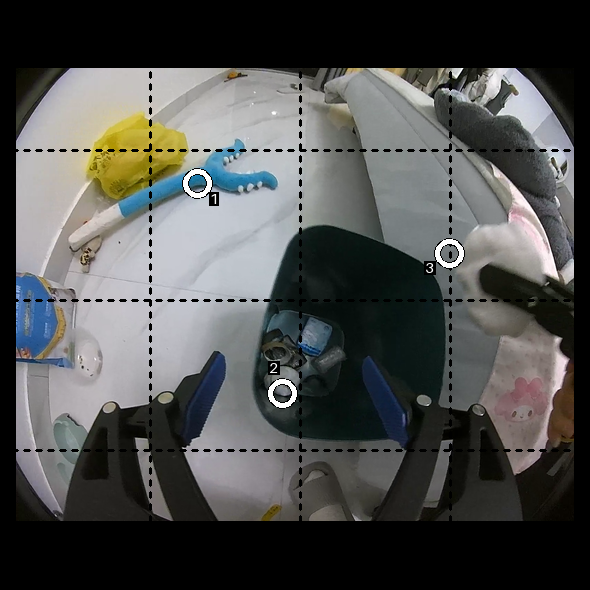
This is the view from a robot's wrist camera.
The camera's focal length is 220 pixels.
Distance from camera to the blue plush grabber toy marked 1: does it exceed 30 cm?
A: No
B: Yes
B
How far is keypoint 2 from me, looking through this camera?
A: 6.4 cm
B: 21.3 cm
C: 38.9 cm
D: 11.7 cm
C
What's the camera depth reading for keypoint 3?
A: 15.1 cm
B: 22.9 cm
B
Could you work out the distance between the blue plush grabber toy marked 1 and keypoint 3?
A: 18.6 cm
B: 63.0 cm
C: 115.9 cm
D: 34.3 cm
B
